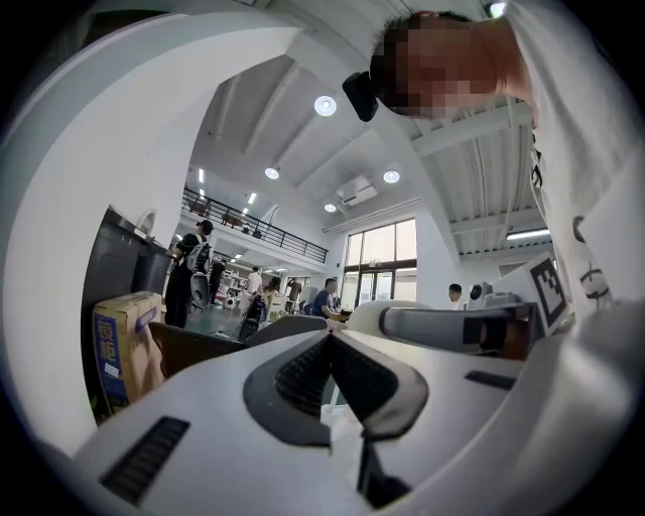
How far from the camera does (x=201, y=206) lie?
440.4cm

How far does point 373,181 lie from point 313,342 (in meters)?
5.775

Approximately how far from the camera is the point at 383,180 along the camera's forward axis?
15.643 ft

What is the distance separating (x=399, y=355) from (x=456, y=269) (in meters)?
4.755

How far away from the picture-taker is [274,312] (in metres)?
2.118

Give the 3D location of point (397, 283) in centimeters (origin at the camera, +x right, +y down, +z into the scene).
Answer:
(239.0, 87.1, 472.2)

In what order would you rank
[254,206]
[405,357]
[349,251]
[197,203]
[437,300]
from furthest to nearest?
[349,251] → [254,206] → [197,203] → [437,300] → [405,357]

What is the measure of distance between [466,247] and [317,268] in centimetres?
551.7

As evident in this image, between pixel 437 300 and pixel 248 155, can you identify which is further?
pixel 248 155

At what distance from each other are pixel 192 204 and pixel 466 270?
8699 mm

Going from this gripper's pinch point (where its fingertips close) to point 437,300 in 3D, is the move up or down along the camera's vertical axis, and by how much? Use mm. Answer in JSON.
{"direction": "down", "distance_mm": 1116}

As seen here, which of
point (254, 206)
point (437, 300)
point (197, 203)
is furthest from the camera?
point (254, 206)

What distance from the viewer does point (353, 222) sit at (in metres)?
6.299

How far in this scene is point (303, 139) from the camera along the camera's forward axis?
3.918 m

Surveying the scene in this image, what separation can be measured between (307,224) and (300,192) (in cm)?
143.2

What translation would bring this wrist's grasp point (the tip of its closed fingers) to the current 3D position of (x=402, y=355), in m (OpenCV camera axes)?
(0.031, -0.004, -0.046)

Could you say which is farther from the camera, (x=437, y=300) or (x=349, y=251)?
(x=349, y=251)

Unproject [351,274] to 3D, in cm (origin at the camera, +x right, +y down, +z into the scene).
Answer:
(108.4, 71.8, 625.3)

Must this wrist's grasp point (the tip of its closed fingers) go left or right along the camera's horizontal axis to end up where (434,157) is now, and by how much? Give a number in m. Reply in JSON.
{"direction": "right", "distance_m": 1.251}

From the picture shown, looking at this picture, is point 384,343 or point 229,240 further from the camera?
point 229,240

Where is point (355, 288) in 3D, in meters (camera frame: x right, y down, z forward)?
(1.186, 1.239, 5.876)

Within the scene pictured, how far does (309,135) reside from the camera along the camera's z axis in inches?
148.45

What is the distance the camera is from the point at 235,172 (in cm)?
465.6

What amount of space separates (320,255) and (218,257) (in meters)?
4.380

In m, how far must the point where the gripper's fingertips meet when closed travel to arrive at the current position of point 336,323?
2.085

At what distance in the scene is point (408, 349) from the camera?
2.68 inches

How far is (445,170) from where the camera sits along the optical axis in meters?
1.435
